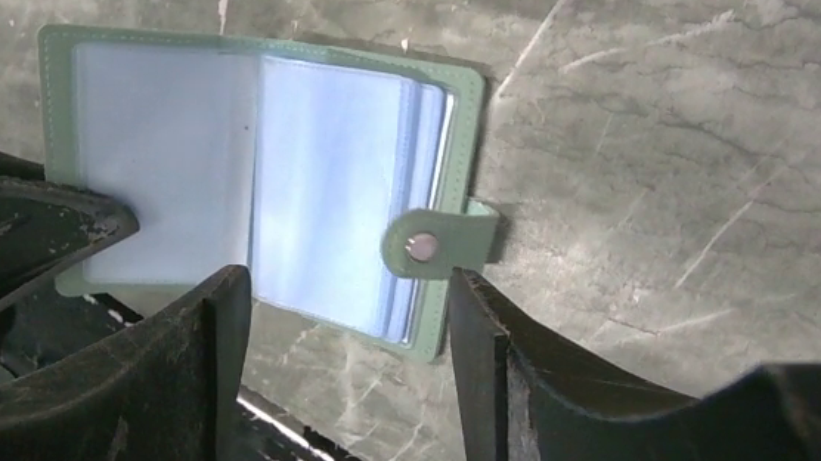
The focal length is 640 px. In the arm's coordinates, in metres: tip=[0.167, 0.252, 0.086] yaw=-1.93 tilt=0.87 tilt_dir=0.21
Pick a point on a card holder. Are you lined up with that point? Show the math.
Card holder: pixel (276, 147)
Going straight down, the gripper lands at: (467, 231)
Error right in the picture ≈ -0.075 m
Error up in the picture ≈ 0.024 m
Picture right, in the arm's axes = (cos(yaw), sin(yaw)) = (cos(-1.93), sin(-1.93)) = (-0.352, -0.936)
Picture up, in the arm's axes = (-sin(yaw), cos(yaw)) = (0.936, -0.352)
Move = error right × picture right + error up × picture up = -0.075 × (-0.352, -0.936) + 0.024 × (0.936, -0.352) = (0.049, 0.062) m
Goal = tip + move = (0.167, 0.252) + (0.049, 0.062) = (0.216, 0.314) m
Length of the move = √(0.049² + 0.062²) = 0.079 m
Lined up (within 0.02 m)? 0.079 ≥ 0.02, so no
